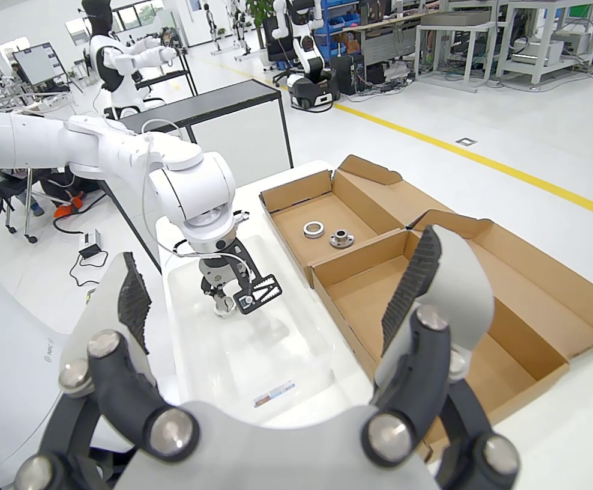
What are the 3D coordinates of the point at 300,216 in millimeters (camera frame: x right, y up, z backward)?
(1, 78, -777)

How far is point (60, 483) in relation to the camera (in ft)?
0.171

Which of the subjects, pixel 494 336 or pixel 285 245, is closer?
pixel 494 336

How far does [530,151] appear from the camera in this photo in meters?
2.189

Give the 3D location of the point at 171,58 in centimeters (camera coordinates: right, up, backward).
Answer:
(-73.8, 109.1, -158.8)

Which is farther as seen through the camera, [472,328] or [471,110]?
[471,110]

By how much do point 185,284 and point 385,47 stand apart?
14.247ft

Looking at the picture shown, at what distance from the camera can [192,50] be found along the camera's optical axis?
525.8cm

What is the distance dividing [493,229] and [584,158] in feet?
7.274

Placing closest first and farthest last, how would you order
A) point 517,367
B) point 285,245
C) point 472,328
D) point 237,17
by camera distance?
point 472,328
point 517,367
point 285,245
point 237,17

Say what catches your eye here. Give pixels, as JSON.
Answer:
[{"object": "flanged hub", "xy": [343, 240]}, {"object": "metal ring", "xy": [313, 228]}]

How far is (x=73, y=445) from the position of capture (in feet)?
0.201

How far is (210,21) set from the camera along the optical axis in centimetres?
494.4

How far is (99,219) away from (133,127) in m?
1.680

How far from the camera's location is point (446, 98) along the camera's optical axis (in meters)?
3.251

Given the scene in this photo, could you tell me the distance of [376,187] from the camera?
2.868 feet

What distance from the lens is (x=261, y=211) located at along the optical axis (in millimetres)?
817

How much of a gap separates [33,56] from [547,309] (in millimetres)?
6070
